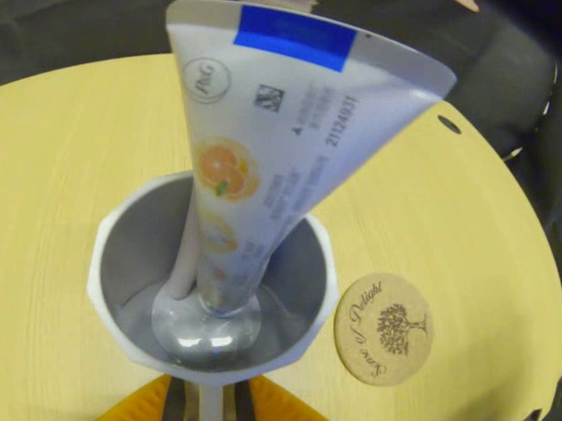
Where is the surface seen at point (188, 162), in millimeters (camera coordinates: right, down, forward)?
(-85, -54, 261)

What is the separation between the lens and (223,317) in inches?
5.25

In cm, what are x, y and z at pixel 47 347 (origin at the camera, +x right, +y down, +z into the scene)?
(-16.0, 10.5, 12.7)

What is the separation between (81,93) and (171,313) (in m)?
0.388

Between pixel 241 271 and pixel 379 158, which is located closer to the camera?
pixel 241 271

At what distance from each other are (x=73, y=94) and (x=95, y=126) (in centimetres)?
12.5

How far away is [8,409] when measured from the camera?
0.267 ft

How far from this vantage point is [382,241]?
0.261 m

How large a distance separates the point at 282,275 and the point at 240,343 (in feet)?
0.156

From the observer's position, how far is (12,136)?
235mm

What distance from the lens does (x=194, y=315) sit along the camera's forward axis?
0.132 metres

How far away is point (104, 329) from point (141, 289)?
0.253 feet

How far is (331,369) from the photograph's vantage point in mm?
180

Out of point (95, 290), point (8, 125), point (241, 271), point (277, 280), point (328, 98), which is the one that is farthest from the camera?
point (8, 125)

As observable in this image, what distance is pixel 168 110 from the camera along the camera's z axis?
0.307 meters

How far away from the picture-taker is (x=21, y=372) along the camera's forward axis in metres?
0.107

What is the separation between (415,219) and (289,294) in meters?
0.225

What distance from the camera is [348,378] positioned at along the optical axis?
0.587ft

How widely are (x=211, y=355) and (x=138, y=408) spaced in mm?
51

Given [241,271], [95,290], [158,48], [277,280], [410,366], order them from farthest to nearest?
[158,48] → [410,366] → [277,280] → [241,271] → [95,290]

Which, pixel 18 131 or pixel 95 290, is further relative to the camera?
pixel 18 131

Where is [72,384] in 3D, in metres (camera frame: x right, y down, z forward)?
(-0.135, 0.131, 0.119)

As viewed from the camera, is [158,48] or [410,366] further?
[158,48]
